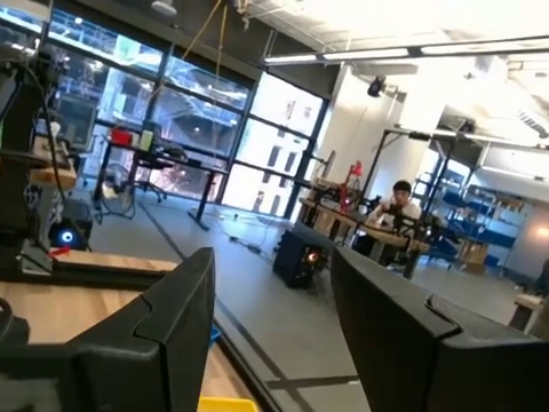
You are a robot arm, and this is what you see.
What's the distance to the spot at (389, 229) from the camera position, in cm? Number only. 366.5
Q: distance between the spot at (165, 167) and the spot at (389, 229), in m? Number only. 2.365
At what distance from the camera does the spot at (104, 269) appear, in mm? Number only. 767
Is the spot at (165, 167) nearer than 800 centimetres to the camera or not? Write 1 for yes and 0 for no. 1
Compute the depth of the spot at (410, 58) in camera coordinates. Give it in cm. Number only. 380.3
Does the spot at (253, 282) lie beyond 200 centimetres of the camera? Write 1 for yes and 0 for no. 1
